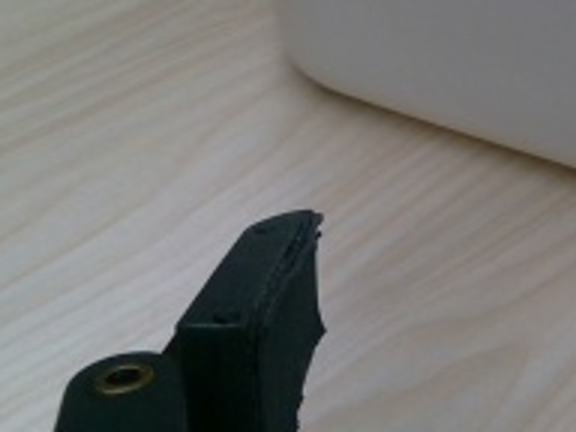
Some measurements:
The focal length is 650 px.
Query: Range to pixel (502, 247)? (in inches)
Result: Approx. 8.4 inches.
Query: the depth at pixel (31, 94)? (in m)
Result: Approx. 0.263 metres.
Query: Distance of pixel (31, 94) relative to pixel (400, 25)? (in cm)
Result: Approx. 14.4 centimetres.
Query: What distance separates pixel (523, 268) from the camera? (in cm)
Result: Approx. 20.8 centimetres.
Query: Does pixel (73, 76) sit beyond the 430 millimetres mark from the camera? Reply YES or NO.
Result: NO.
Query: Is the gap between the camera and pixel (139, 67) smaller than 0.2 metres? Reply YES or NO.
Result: NO.
